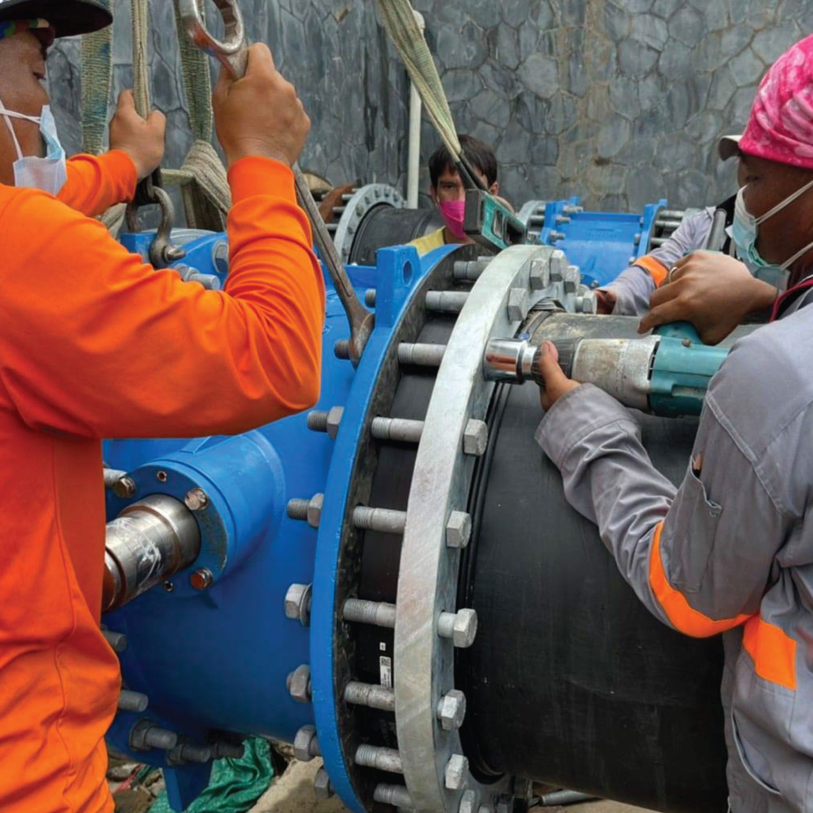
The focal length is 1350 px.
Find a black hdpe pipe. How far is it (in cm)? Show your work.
Pixel: (579, 634)
Edges: (538, 327), (627, 801)
Size in pixels = √((627 − 538)² + (801 − 327)²) = 482 px
True size ≈ 61.4 cm
Depth = focal length × true size ÷ size in pixels = 1350 × 61.4 ÷ 482 = 172.0 cm
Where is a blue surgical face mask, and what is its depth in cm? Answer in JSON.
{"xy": [34, 166], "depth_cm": 149.6}
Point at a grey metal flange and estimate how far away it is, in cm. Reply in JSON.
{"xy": [441, 555], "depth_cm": 164.9}
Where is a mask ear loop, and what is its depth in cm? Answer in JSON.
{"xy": [4, 110], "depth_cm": 143.8}
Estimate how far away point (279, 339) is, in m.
1.45
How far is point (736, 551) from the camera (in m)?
1.44
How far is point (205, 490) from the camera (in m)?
1.71
